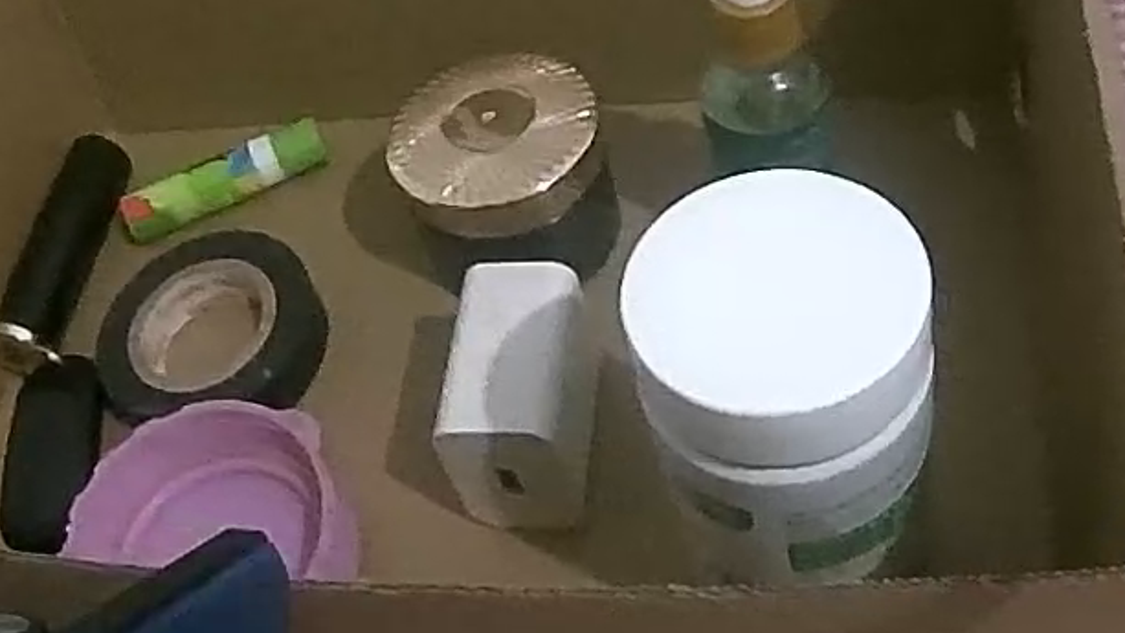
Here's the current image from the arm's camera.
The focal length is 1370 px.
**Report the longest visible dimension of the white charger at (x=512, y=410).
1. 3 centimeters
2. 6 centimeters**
2. 6 centimeters

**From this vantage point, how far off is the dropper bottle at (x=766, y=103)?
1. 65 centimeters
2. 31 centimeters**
2. 31 centimeters

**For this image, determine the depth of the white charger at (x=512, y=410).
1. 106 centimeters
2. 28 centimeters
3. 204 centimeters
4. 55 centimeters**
2. 28 centimeters

